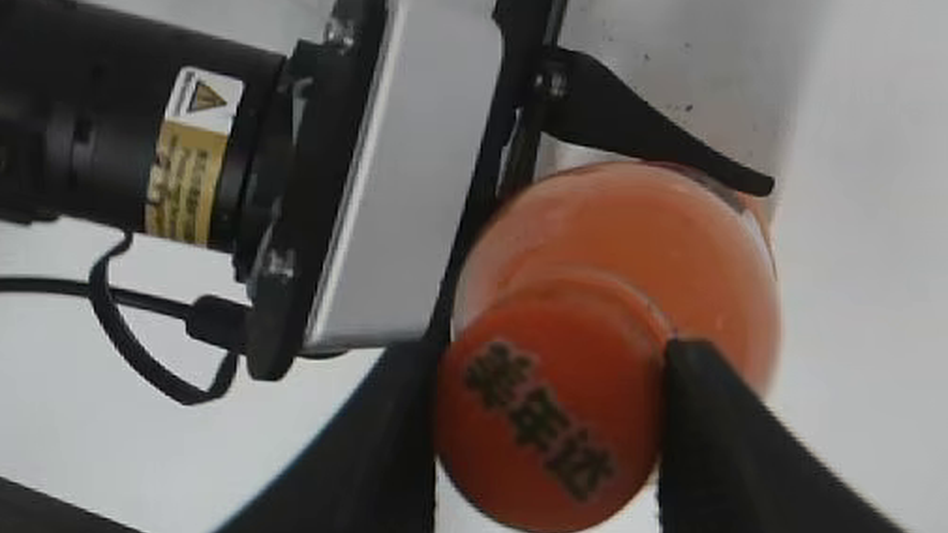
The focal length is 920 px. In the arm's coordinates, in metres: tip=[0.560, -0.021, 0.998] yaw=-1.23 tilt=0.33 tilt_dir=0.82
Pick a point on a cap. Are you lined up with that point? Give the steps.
Cap: at (549, 425)
Going straight down, the gripper lands at: (553, 411)
Offset right in the picture ≈ 0.001 m
Offset up in the picture ≈ 0.003 m
Picture right, in the arm's axes = (cos(yaw), sin(yaw)) = (cos(-1.23), sin(-1.23)) = (0.334, -0.942)
Picture up, in the arm's axes = (-sin(yaw), cos(yaw)) = (0.942, 0.334)
Move = offset right × picture right + offset up × picture up = 0.001 × (0.334, -0.942) + 0.003 × (0.942, 0.334) = (0.003, 0.000) m
Target = tip + move = (0.560, -0.021) + (0.003, 0.000) = (0.563, -0.021) m
Distance to move = √(0.003² + 0.000²) = 0.003 m
Lined up (within 0.02 m)? 0.003 < 0.02, so yes
